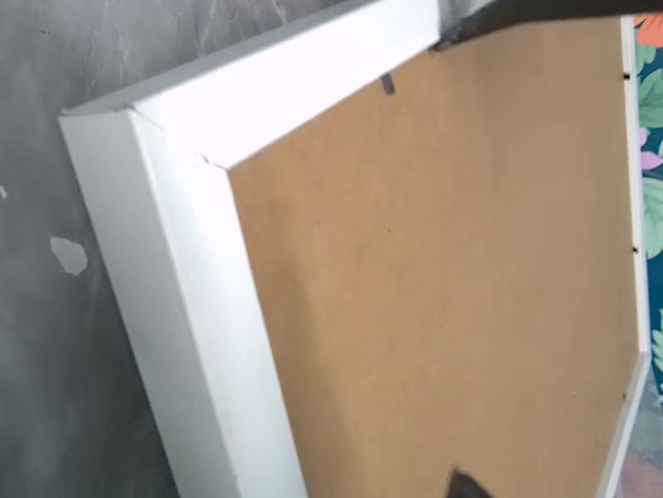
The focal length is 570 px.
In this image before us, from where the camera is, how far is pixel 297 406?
0.137 metres

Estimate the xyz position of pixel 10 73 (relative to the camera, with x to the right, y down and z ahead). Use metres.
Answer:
(-0.089, -0.046, 0.138)

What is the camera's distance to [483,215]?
9.13 inches

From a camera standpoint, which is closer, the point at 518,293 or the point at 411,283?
the point at 411,283

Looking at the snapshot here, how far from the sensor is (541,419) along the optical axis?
0.988ft

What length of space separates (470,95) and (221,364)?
14.6 cm

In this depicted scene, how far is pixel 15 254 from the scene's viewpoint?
140 mm

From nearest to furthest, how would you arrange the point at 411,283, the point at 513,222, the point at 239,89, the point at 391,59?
the point at 239,89, the point at 391,59, the point at 411,283, the point at 513,222

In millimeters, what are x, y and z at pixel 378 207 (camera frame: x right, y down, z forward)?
(12, -12, 166)

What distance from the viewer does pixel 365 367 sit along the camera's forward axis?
165 millimetres

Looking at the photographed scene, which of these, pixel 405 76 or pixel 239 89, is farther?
pixel 405 76

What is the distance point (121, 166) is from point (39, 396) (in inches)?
3.15

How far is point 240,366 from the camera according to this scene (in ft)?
0.373

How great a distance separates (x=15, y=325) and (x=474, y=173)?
16.4 centimetres

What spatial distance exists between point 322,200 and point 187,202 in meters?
0.048

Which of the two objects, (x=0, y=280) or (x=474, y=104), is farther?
(x=474, y=104)

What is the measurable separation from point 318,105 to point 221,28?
9.5cm

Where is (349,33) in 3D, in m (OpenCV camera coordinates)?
(0.004, -0.051, 0.140)

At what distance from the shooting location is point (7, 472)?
0.137 m

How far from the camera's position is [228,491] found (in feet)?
0.399

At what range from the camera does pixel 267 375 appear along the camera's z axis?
12.0 centimetres

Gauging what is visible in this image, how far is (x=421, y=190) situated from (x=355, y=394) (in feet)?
0.211

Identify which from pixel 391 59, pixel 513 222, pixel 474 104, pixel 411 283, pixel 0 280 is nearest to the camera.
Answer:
pixel 0 280
